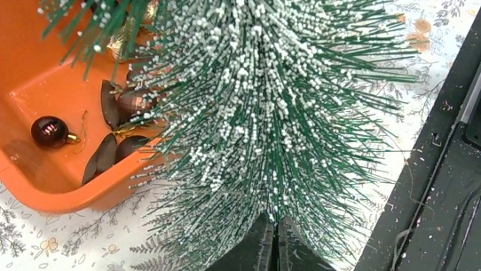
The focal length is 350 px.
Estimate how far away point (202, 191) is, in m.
0.149
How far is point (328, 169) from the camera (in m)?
0.145
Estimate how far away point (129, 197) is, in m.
0.403
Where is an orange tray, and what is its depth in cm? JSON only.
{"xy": [34, 88], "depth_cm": 44.4}
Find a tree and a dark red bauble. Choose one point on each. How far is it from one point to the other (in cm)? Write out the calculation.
Tree: at (263, 48), depth ≈ 11.6 cm
Dark red bauble: at (50, 131), depth ≈ 39.1 cm
Offset across the image ≈ 25.6 cm
Depth offset = 39.1 - 11.6 = 27.5 cm
Straight-line distance = sqrt(offset across the image^2 + depth offset^2) = sqrt(25.6^2 + 27.5^2) = 37.6 cm
